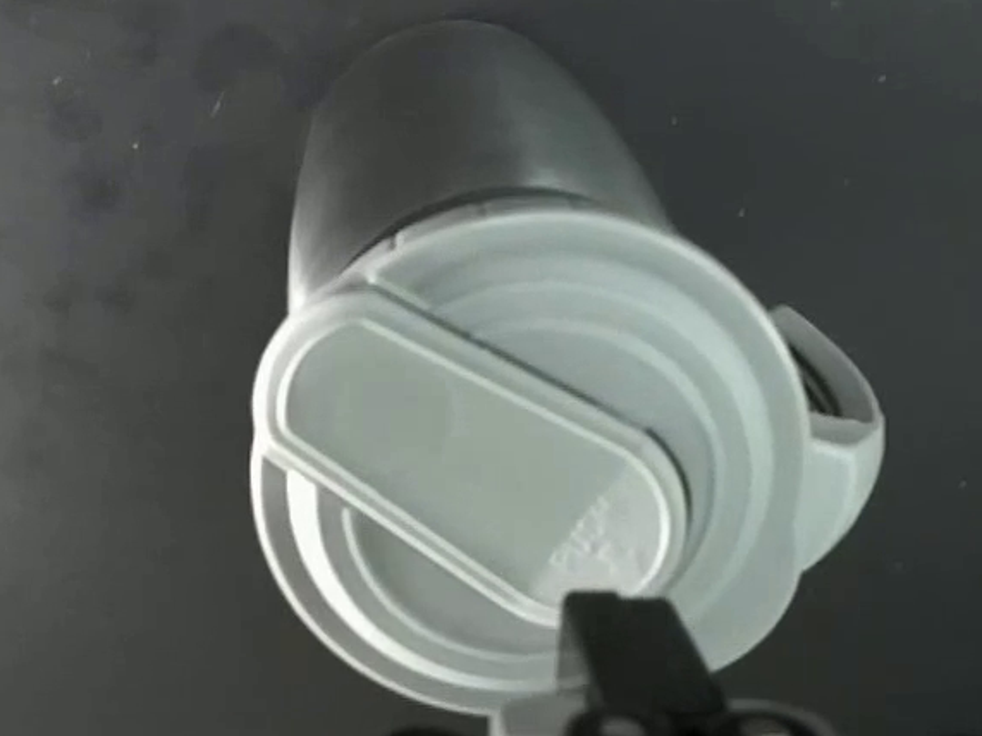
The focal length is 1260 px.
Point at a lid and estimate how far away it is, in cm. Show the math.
Location: (532, 415)
Edge pixels: (254, 503), (803, 395)
Apparent span = sqrt((803 - 254)**2 + (503 - 395)**2) = 560 px
Real span ~ 8.7 cm
Depth = focal length * real span / apparent span = 1260 * 8.7 / 560 = 19.6 cm
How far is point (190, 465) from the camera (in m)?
0.456
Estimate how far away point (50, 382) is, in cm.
44.0
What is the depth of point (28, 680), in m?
0.498
